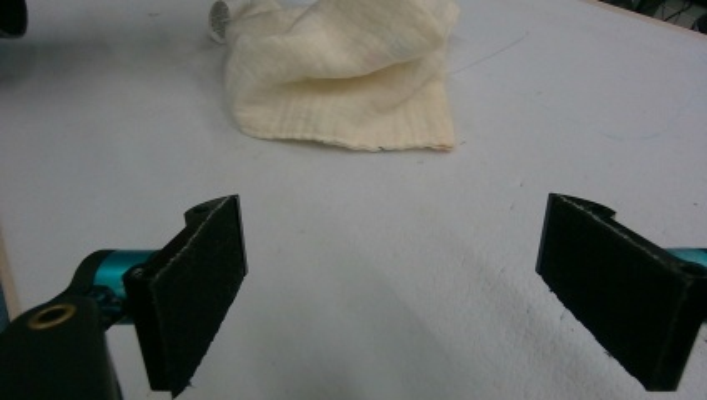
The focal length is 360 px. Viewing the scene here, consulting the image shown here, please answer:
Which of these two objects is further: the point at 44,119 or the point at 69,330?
the point at 44,119

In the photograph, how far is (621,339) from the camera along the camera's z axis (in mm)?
74

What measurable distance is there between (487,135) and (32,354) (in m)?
0.226

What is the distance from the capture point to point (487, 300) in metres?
0.152

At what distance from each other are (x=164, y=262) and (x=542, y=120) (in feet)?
0.793

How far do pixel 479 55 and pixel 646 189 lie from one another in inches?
6.16

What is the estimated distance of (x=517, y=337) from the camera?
14.2 centimetres

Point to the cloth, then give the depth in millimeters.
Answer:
(350, 75), 206 millimeters

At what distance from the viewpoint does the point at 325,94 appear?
220 mm

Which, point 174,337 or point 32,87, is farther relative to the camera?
point 32,87

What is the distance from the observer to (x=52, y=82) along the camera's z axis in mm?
259

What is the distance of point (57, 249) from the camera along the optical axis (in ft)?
0.548

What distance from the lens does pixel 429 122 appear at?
231 mm

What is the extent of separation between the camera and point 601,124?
235mm

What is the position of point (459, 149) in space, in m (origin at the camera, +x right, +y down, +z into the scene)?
(0.064, -0.031, 0.216)

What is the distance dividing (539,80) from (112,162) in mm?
292

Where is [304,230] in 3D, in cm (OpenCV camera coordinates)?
(-2.3, 1.4, 17.5)

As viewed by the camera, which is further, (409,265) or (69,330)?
(409,265)
